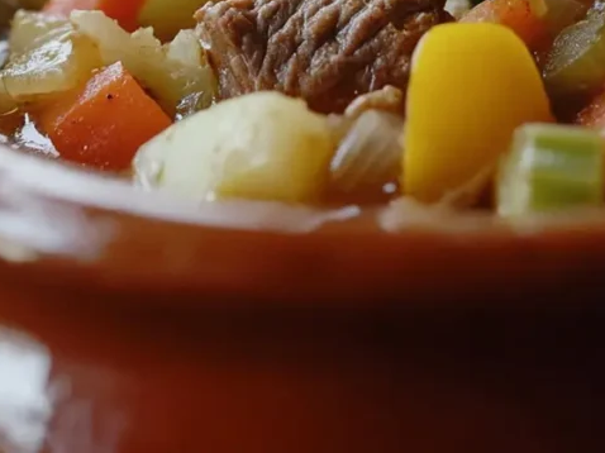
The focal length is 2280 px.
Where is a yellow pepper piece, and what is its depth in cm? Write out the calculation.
Pixel: (466, 106)
Opposite edges: (419, 199), (505, 27)
Size in the image = sqrt((505 - 419)^2 + (199 - 27)^2) = 192 px
Actual size ≈ 2.3 cm
Distance = focal length * actual size / size in the image = 2280 * 2.3 / 192 = 27.3 cm
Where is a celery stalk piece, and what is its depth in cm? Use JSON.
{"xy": [601, 37], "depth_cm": 28.6}
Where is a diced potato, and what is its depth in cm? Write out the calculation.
Pixel: (243, 151)
Opposite edges: (137, 162), (333, 143)
Size in the image = sqrt((333 - 137)^2 + (162 - 143)^2) = 197 px
Actual size ≈ 2.3 cm
Distance = focal length * actual size / size in the image = 2280 * 2.3 / 197 = 26.6 cm
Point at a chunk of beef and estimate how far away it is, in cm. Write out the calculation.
Pixel: (323, 36)
Opposite edges: (209, 57), (444, 13)
Size in the image = sqrt((444 - 209)^2 + (57 - 13)^2) = 239 px
Actual size ≈ 3.0 cm
Distance = focal length * actual size / size in the image = 2280 * 3.0 / 239 = 28.6 cm
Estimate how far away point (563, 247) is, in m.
0.229
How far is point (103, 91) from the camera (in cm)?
29.4
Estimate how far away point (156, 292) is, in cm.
23.6
